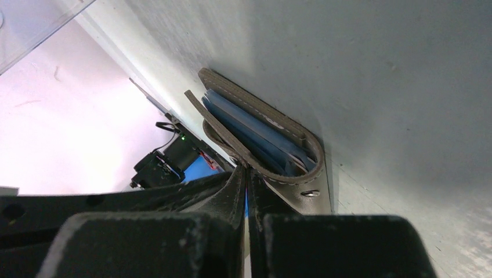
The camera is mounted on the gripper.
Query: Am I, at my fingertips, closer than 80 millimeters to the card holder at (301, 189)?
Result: yes
